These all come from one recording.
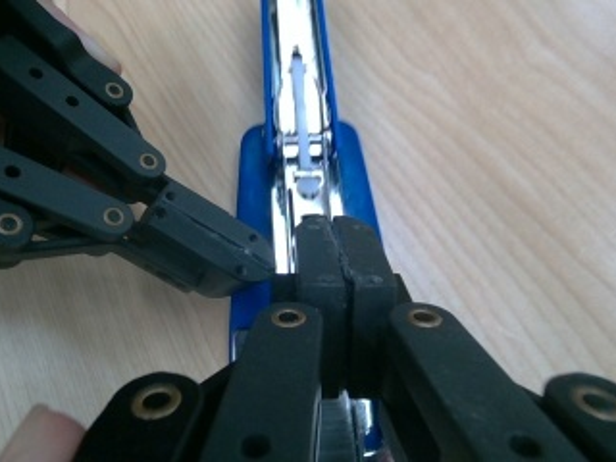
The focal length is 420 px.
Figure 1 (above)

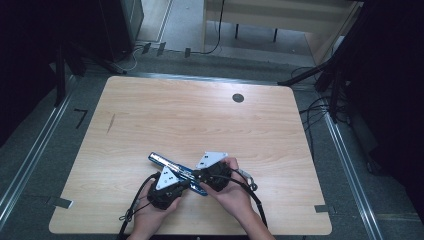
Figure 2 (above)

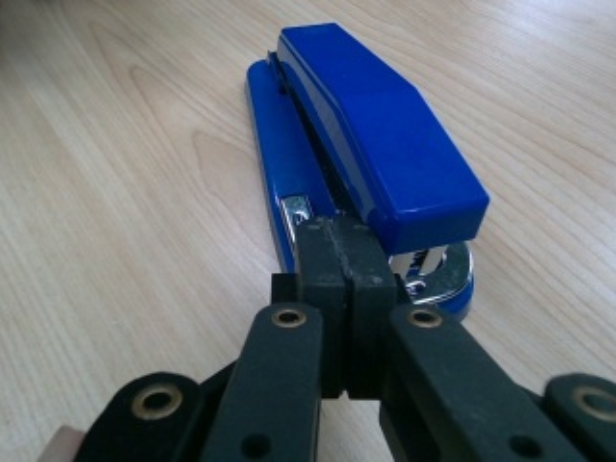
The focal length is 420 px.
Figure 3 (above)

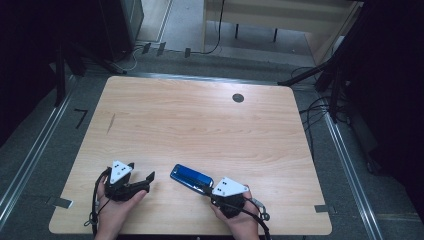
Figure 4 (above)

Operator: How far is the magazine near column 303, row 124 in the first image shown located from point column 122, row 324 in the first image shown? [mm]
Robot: 95 mm.
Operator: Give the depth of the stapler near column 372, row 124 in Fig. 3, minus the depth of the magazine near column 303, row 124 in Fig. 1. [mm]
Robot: -48 mm.
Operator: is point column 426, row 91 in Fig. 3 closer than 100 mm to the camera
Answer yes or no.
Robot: No.
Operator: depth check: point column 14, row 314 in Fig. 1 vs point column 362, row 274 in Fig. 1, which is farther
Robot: Point column 14, row 314 in Fig. 1.
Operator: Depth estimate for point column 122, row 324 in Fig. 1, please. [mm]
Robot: 146 mm.
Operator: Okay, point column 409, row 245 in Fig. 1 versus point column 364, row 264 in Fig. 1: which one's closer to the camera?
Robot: Point column 364, row 264 in Fig. 1.
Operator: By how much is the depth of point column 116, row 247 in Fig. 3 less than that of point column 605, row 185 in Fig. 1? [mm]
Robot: 32 mm.
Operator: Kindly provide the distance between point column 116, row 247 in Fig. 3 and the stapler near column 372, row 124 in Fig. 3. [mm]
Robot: 98 mm.
